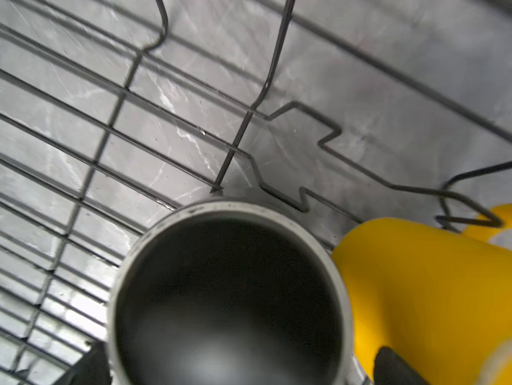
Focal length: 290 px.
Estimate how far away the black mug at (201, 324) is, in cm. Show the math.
True size ≈ 7.6 cm
Edges: (108, 310), (351, 347)
Apparent size = √((351 - 108)² + (347 - 310)²) = 246 px
Distance = focal length × true size / apparent size = 290 × 7.6 / 246 = 9.0 cm
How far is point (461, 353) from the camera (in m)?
0.091
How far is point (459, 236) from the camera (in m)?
0.128
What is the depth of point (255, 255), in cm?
8.9
